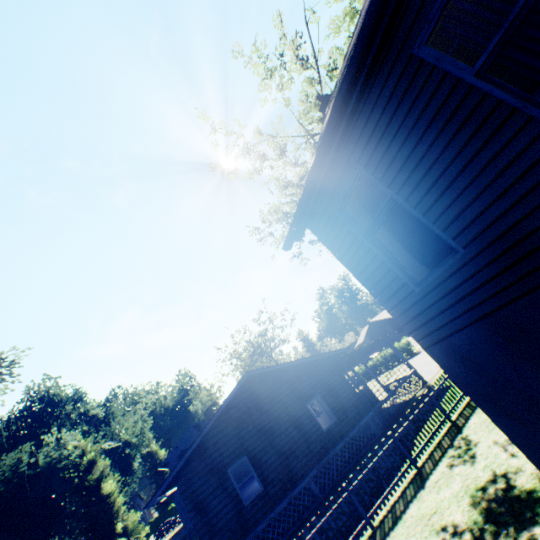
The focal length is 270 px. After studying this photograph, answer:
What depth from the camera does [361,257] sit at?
16.5 feet

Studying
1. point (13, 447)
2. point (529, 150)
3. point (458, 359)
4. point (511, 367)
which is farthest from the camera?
point (13, 447)

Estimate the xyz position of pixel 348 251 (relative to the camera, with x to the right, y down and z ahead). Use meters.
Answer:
(1.52, -0.37, 5.24)

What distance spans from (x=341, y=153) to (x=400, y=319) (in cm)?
309

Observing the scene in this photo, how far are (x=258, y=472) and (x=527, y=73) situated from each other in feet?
51.5

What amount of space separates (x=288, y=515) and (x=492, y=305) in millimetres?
16121

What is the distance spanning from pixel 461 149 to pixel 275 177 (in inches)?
814

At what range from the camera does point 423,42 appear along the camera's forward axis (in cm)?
309

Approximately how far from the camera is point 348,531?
8.91 meters

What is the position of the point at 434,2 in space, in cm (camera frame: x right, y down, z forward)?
(176, -286, 289)

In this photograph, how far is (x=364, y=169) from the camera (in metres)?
4.30

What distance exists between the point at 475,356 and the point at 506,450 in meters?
5.63

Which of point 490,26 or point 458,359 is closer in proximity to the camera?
point 490,26

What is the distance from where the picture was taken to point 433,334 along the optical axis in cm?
443

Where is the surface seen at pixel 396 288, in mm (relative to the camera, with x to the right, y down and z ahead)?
(2183, 314, 4672)

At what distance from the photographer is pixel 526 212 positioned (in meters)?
2.93

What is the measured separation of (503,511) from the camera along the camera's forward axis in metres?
5.63

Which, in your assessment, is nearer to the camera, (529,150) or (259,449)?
(529,150)

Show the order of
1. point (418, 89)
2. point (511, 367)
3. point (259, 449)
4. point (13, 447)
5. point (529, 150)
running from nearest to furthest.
point (529, 150)
point (418, 89)
point (511, 367)
point (259, 449)
point (13, 447)

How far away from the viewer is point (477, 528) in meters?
5.71

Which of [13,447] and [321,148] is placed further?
[13,447]

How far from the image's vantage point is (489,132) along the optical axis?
293cm

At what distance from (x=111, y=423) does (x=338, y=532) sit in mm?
56069
